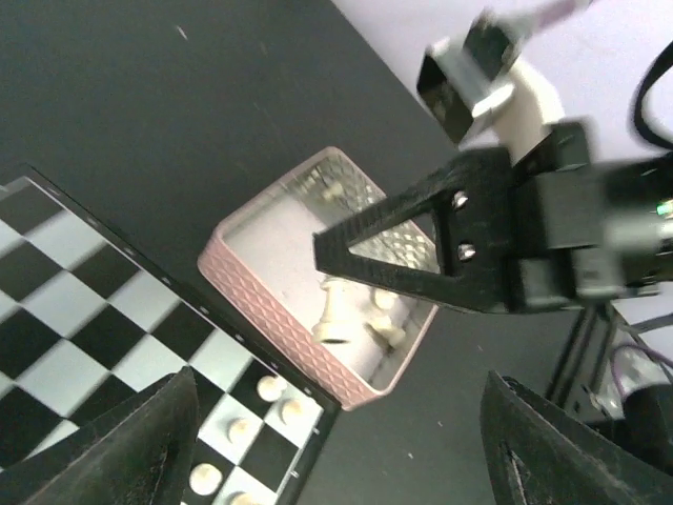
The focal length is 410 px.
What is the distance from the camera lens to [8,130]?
0.966ft

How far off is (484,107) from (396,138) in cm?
39.0

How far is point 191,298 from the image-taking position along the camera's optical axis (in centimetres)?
29.0

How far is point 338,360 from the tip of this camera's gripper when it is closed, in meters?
0.20

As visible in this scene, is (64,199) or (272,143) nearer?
(64,199)

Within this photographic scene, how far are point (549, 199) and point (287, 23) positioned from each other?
53.2 cm

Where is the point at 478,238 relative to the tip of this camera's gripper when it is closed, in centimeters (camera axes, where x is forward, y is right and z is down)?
(6.2, 5.3, -4.0)

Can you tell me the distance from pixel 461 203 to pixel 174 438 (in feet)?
0.43

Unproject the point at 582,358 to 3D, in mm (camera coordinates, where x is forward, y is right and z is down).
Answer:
(521, 311, 131)

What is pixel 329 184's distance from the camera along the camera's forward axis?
1.405 feet

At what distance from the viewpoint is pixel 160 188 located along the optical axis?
1.098 ft

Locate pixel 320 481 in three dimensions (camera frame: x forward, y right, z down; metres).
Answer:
(0.288, -0.013, 0.159)

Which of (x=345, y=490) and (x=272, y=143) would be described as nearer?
(x=345, y=490)

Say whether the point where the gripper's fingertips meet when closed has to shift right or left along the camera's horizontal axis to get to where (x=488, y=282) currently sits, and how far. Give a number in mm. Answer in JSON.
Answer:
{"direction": "right", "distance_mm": 56}

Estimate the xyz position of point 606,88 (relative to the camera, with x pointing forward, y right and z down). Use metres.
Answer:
(0.535, 0.351, -0.218)

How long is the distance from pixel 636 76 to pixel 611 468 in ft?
2.04

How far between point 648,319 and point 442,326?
1.356 feet

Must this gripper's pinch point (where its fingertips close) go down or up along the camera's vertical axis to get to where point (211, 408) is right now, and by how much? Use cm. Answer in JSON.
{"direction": "down", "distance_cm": 6.4}

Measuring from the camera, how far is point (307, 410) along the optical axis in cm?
29.3

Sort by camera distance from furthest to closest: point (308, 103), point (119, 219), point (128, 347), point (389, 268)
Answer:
point (308, 103), point (119, 219), point (128, 347), point (389, 268)

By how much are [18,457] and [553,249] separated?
0.26 m

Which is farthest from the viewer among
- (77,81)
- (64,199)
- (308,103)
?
(308,103)

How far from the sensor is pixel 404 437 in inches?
13.44

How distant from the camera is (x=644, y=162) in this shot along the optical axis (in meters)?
0.17

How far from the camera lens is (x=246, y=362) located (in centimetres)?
28.8

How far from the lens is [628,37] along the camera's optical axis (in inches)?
19.73

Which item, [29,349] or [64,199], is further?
[64,199]
